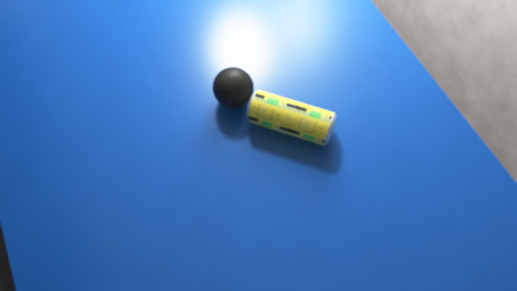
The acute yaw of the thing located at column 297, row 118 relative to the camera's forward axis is 64 deg.
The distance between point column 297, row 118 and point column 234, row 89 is 108 mm.
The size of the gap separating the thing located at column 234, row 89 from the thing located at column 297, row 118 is 5 mm.
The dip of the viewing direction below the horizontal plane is 64 deg.
